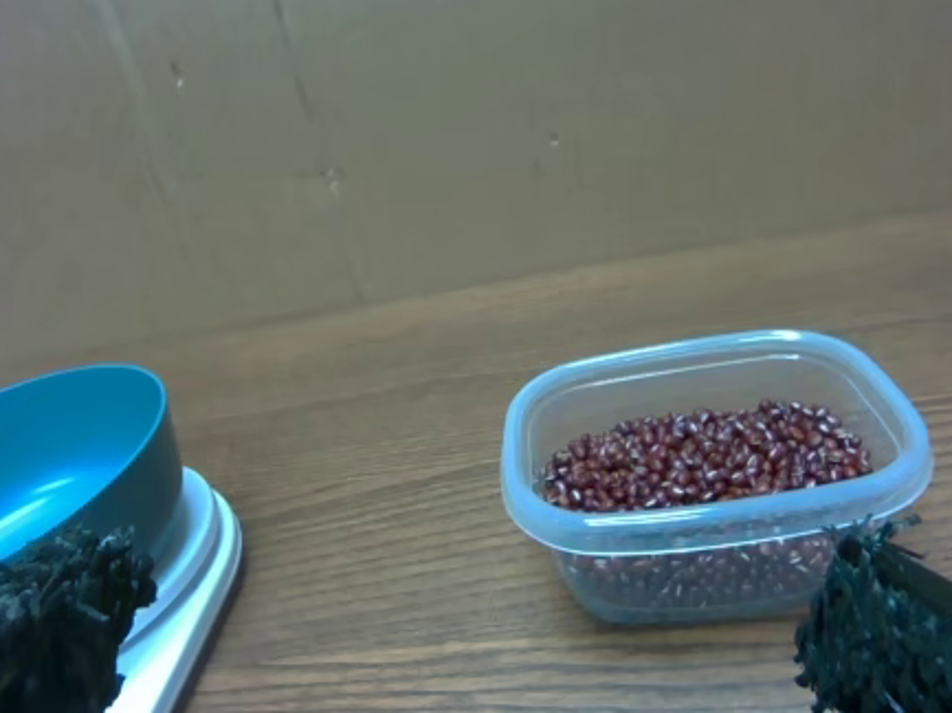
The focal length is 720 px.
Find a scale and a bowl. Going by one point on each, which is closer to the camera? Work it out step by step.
Scale: at (196, 568), depth: about 33.1 cm
Bowl: at (720, 560), depth: about 25.3 cm
Compare the depths: 25.3 < 33.1
Closer to the camera: bowl
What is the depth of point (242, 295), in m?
0.653
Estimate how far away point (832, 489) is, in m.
0.237
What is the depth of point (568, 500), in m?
0.299
